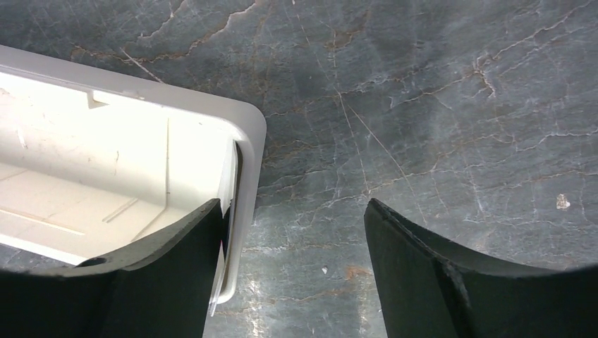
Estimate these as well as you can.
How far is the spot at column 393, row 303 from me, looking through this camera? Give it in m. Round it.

I'd say 0.11 m.

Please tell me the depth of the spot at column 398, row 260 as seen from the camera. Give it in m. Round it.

Depth: 0.10 m.

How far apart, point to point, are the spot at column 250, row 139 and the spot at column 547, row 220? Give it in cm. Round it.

Best guess: 17 cm.

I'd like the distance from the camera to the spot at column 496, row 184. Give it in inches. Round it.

Somewhere near 7 in.

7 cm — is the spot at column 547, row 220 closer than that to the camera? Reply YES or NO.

NO

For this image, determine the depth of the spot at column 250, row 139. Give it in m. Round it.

Depth: 0.12 m.

